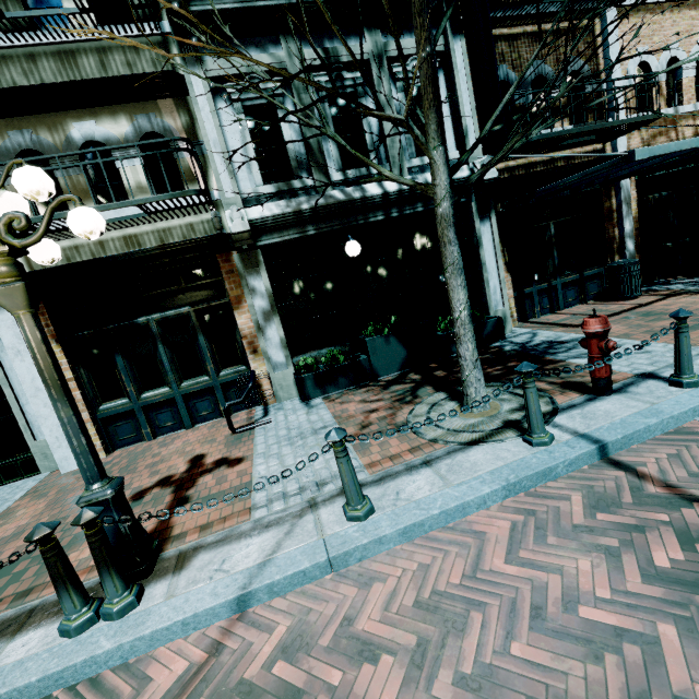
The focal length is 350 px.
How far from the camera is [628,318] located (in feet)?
23.1

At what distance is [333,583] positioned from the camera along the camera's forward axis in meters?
2.69

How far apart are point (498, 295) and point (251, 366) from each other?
18.4 feet

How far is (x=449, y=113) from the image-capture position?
736cm

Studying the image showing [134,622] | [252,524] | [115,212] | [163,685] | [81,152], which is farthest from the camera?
[115,212]

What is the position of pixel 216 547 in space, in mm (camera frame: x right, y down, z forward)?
(-1217, 1818, 3205)

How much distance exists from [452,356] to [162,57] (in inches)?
304

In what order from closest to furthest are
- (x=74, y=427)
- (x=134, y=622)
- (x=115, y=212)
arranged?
1. (x=134, y=622)
2. (x=74, y=427)
3. (x=115, y=212)

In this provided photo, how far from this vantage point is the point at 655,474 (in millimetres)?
2980

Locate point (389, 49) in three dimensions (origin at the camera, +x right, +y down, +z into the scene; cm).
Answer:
(77, -575, 671)

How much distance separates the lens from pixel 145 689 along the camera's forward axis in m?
2.25

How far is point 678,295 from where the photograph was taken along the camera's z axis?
7812mm

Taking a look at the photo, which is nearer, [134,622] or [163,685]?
[163,685]

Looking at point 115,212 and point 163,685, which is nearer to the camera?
point 163,685

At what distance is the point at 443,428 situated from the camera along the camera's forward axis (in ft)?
14.2

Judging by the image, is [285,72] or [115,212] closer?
[285,72]

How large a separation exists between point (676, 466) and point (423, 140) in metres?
3.88

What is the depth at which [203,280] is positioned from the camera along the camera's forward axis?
661 cm

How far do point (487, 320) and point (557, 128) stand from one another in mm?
4894

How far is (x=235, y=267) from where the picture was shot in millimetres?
6594

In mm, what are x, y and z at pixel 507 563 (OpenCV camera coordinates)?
(1132, 1531, 2506)

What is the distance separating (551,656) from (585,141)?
31.8 feet

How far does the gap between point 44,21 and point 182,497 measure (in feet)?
26.4
